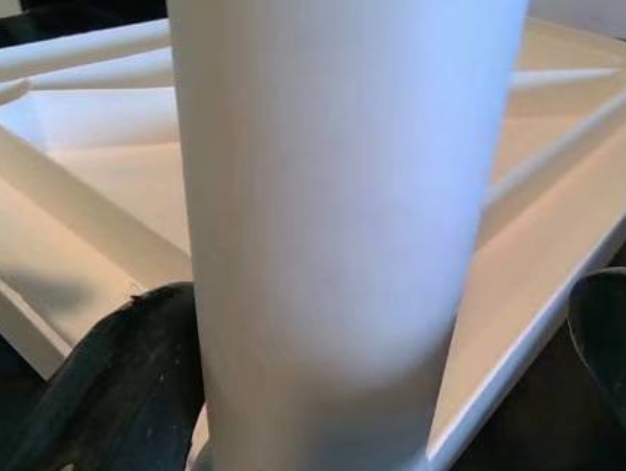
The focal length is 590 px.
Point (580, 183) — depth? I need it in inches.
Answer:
10.9 in
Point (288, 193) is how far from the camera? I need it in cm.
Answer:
6.1 cm
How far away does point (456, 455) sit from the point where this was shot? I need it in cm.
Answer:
15.3 cm
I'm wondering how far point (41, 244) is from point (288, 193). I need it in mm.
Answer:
185 mm
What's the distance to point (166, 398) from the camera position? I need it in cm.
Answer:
7.1 cm
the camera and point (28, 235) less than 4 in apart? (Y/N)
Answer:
N
